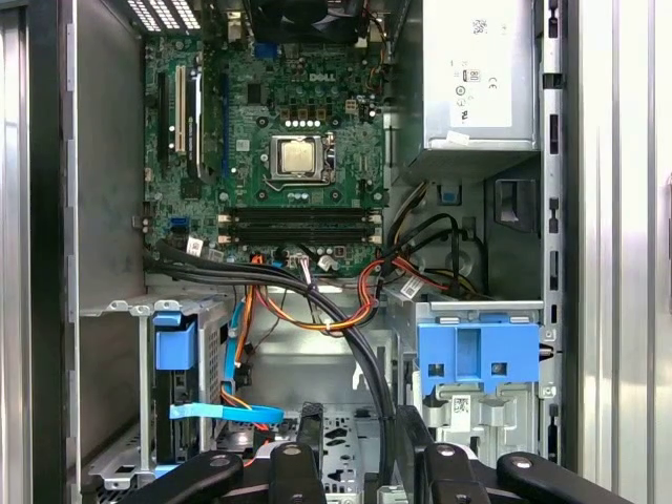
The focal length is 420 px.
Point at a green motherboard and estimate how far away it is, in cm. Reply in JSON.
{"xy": [265, 135], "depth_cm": 42.3}
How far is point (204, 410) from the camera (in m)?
0.278
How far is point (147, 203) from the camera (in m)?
0.412
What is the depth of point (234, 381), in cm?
37.9
